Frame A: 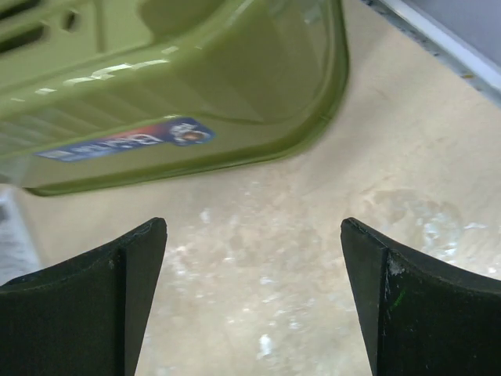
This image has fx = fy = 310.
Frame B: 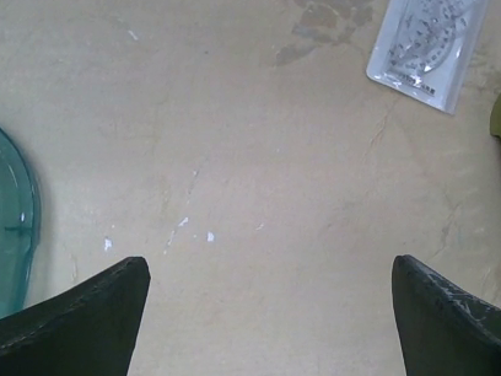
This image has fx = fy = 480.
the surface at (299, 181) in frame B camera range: 36.3 centimeters
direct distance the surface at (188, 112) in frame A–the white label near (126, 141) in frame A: 5.8 centimeters
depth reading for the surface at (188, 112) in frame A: 16.7 centimeters
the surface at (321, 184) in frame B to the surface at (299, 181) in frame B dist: 1.8 centimeters
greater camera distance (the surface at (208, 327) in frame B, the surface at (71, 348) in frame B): the surface at (208, 327) in frame B
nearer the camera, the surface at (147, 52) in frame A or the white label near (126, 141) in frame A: the surface at (147, 52) in frame A
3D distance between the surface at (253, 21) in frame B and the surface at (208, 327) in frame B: 23.1 centimeters
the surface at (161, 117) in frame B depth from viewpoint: 35.4 centimeters
